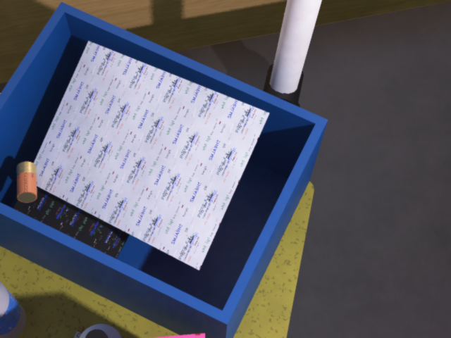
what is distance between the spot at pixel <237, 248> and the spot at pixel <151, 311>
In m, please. Roughly 0.18 meters in a straight line.
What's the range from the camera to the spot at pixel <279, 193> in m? The depth is 1.33 meters.
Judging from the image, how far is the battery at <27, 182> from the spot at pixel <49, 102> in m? Estimated: 0.17 meters.
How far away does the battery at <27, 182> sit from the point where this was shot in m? Looks like 1.15 meters.
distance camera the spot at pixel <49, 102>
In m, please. Approximately 1.28 meters.
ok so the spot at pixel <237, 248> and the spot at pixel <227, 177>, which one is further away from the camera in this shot I'd go with the spot at pixel <237, 248>.
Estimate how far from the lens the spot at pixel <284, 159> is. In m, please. Its depth is about 1.28 meters.
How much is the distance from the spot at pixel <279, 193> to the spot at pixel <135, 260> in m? approx 0.24 meters
